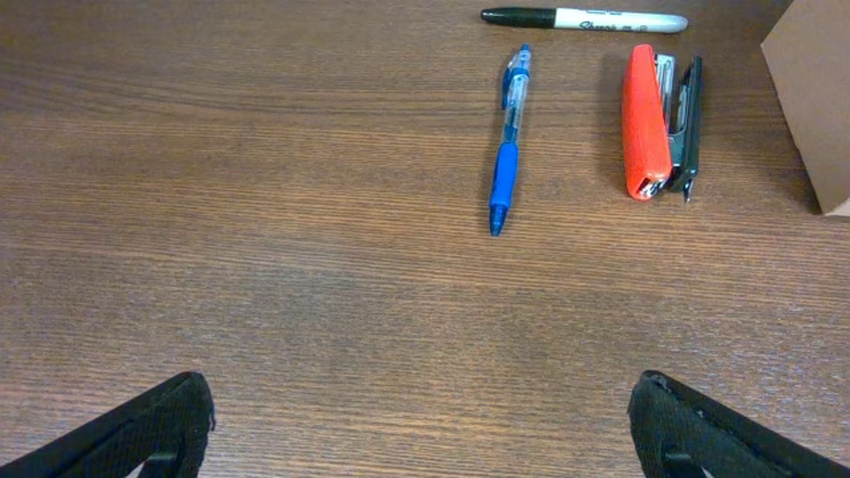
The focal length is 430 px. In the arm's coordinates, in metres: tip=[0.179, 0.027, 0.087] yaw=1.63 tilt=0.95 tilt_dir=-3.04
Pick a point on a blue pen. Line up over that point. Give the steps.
Blue pen: at (514, 81)
Where the gripper would land: (436, 431)
Gap right in the image ≈ 0.049 m
Gap up in the image ≈ 0.198 m
Image right, in the arm's axes = (cos(yaw), sin(yaw)) = (cos(1.63), sin(1.63)) = (-0.059, 0.998)
Image up, in the arm's axes = (-sin(yaw), cos(yaw)) = (-0.998, -0.059)
Move = gap right · image right + gap up · image up = 0.049 · (-0.059, 0.998) + 0.198 · (-0.998, -0.059) = (-0.200, 0.037) m
Goal = tip + move = (0.179, 0.027) + (-0.200, 0.037) = (-0.021, 0.064) m
Length of the move = √((-0.200)² + 0.037²) = 0.203 m
Lined up already (within 0.02 m)? 0.203 ≥ 0.02, so no
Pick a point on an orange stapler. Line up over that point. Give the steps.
Orange stapler: at (659, 141)
Where the gripper would land: (436, 431)
Gap right in the image ≈ 0.117 m
Gap up in the image ≈ 0.137 m
Image right, in the arm's axes = (cos(yaw), sin(yaw)) = (cos(1.63), sin(1.63)) = (-0.059, 0.998)
Image up, in the arm's axes = (-sin(yaw), cos(yaw)) = (-0.998, -0.059)
Move = gap right · image right + gap up · image up = 0.117 · (-0.059, 0.998) + 0.137 · (-0.998, -0.059) = (-0.144, 0.109) m
Goal = tip + move = (0.179, 0.027) + (-0.144, 0.109) = (0.035, 0.136) m
Length of the move = √((-0.144)² + 0.109²) = 0.181 m
Lined up already (within 0.02 m)? 0.181 ≥ 0.02, so no
